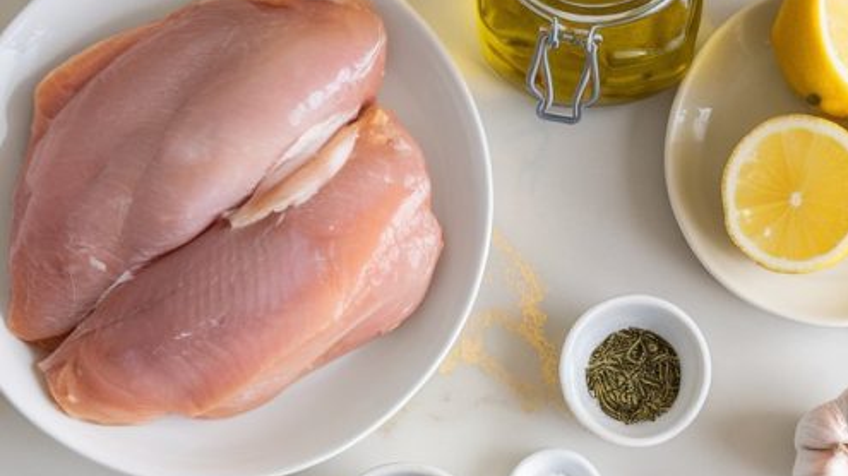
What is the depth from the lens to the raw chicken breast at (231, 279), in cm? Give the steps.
Edge pixels: (67, 415), (425, 163)
Physical size across the view ≈ 16.6 cm
Size in the image = sqrt((425 - 67)^2 + (415 - 163)^2) = 438 px
Focal length ≈ 2100 px
Distance = focal length * physical size / size in the image = 2100 * 16.6 / 438 = 79.6 cm
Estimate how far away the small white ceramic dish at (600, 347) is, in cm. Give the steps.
Edge pixels: (558, 372), (711, 372)
Physical size across the view ≈ 6.3 cm
Size in the image = 711 - 558 = 153 px
Distance = focal length * physical size / size in the image = 2100 * 6.3 / 153 = 86.5 cm
